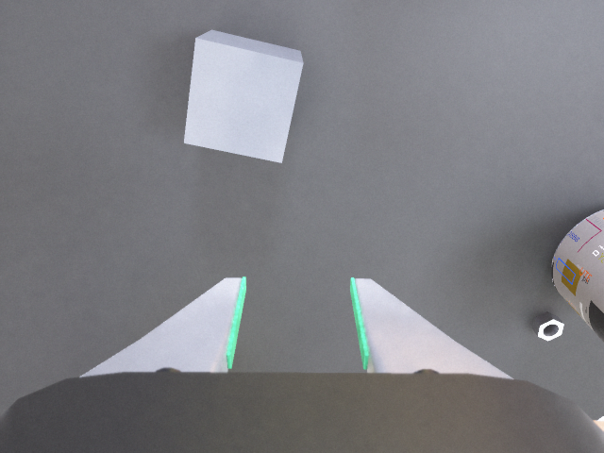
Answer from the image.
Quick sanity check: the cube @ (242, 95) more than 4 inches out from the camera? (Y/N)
Y
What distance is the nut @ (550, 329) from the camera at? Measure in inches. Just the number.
12.4
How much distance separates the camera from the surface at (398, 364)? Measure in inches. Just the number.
3.4
